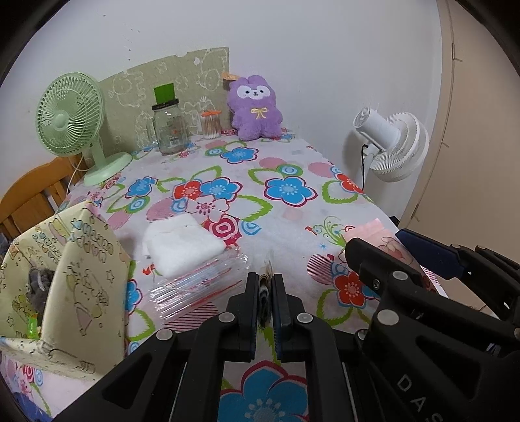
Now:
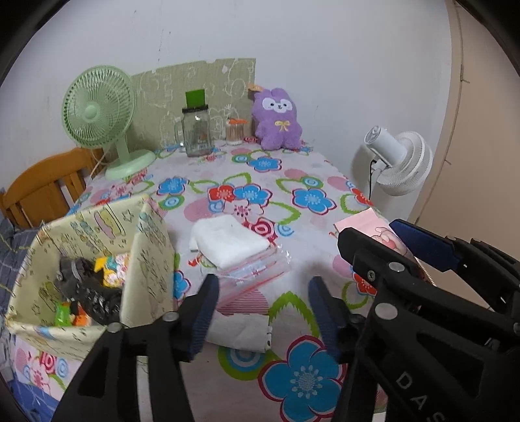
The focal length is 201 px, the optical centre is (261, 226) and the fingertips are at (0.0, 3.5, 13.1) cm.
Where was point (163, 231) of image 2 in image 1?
[109, 238]
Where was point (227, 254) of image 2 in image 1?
[173, 260]
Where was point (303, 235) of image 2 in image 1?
[271, 232]
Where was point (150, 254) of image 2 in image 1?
[83, 266]
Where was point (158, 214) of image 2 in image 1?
[103, 219]
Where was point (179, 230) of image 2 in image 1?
[139, 234]
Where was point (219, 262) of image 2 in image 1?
[163, 270]
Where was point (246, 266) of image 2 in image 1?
[196, 273]
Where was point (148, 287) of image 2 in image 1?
[75, 302]
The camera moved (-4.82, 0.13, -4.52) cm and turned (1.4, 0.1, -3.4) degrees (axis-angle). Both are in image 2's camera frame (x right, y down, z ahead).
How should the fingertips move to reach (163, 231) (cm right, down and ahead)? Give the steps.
In image 1: (109, 238)
Lens distortion: too large to triangulate
Depth by eye: about 21.1 cm
Right of the camera: about -11.3 cm
Down from the camera: about 0.6 cm
Offset = (right, down, depth) - fingertips = (-11.3, 0.6, 21.1) - (0.0, 3.5, 13.1) = (-11.3, -2.9, 8.0) cm
Between the fingers? no
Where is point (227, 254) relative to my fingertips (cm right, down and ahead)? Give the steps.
In image 1: (173, 260)
Lens distortion: too large to triangulate
Depth by eye: about 21.9 cm
Right of the camera = (x - centre x) * depth / focal length = (227 - 261) * 21.9 / 201 = -3.7 cm
Down from the camera = (y - centre y) * depth / focal length = (254 - 226) * 21.9 / 201 = 3.1 cm
Offset = (right, down, depth) - fingertips = (-3.7, 3.1, 21.9) - (0.0, 3.5, 13.1) = (-3.7, -0.4, 8.8) cm
Between the fingers? no
